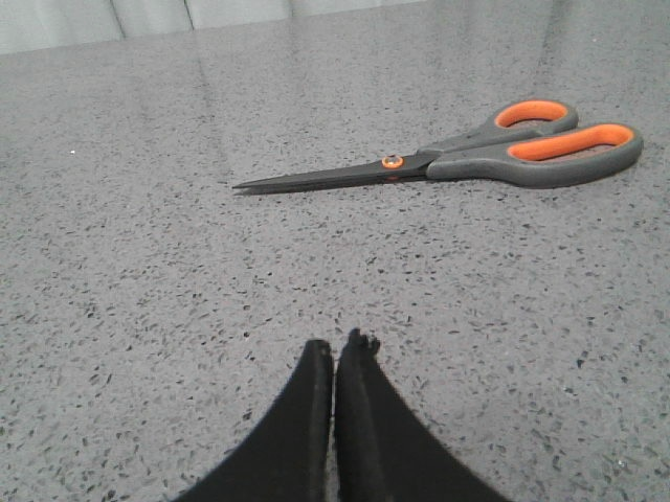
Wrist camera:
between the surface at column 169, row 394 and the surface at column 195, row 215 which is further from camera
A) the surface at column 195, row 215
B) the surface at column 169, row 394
A
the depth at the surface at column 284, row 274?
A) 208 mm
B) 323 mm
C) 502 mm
A
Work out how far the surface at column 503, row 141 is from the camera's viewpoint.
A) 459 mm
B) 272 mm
B
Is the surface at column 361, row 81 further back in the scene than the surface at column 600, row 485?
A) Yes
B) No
A
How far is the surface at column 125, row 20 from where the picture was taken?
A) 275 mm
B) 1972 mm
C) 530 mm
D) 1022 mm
C
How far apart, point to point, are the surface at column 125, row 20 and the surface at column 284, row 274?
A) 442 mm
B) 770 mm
A
